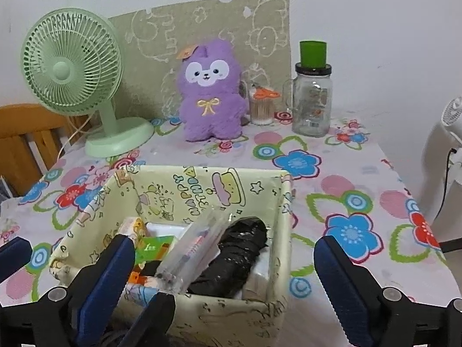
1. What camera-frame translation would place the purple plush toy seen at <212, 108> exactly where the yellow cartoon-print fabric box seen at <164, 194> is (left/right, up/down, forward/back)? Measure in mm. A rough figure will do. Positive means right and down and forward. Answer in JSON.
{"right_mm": -48, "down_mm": 150, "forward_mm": -213}
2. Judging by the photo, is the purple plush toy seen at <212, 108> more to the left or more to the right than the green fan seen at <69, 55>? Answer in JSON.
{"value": "right"}
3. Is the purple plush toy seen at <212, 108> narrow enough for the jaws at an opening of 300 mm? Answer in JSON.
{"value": true}
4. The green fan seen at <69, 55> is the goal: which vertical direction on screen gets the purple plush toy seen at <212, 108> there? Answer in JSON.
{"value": "up"}
